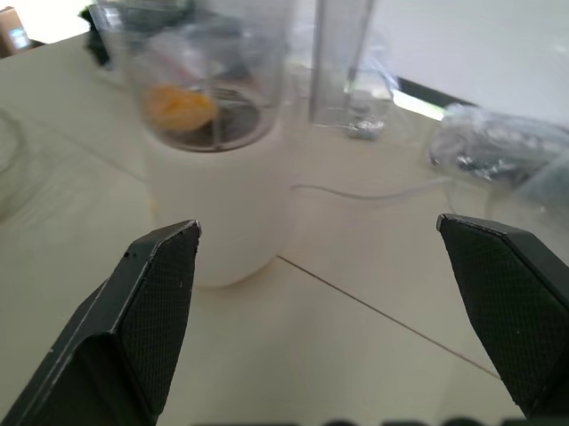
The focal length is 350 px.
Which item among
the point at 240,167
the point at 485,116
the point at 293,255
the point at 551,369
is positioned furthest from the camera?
the point at 485,116

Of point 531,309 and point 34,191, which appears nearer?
point 531,309

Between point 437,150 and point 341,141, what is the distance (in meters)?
0.14

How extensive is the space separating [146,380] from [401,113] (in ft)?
2.04

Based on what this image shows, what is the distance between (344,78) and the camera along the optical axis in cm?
55.7

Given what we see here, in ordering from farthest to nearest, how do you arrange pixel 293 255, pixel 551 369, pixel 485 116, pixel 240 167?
pixel 485 116, pixel 293 255, pixel 240 167, pixel 551 369

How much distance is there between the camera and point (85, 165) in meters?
0.44

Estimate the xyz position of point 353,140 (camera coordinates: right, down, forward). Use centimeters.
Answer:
(10.6, -11.1, 53.9)

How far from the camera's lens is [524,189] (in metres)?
0.45

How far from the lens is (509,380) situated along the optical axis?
0.241ft

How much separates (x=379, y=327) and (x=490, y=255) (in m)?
0.27

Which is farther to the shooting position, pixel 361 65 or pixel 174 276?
pixel 361 65

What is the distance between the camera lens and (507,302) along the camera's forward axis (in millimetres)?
73

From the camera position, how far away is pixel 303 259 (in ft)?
1.23

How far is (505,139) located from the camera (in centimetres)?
48.0

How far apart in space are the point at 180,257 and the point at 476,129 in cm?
54.1

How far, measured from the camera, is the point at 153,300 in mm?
70

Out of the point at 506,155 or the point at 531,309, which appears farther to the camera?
the point at 506,155

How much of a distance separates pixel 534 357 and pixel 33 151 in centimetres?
54.5

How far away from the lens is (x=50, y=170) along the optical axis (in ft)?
1.41

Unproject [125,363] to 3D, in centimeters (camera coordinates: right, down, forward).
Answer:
(-2.7, 2.6, 6.0)

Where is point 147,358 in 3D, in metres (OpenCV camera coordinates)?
(-0.025, 0.027, 0.065)

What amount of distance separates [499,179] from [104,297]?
1.688 feet
